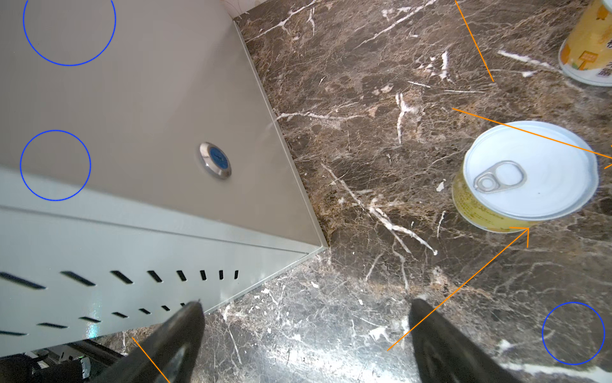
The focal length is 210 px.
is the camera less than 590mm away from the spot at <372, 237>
Yes.
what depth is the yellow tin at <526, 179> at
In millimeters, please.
Approx. 161mm.
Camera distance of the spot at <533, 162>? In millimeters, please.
Approx. 162mm.
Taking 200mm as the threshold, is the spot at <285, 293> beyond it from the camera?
Yes.
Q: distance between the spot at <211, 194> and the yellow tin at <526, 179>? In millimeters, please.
Approx. 224mm.
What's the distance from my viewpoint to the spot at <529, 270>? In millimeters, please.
Approx. 189mm.
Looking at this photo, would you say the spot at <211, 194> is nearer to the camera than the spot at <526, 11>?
Yes.
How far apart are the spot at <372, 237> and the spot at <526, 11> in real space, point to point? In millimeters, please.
Approx. 305mm.
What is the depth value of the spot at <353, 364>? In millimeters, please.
Approx. 226mm.
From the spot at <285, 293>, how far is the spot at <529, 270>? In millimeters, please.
Approx. 249mm.
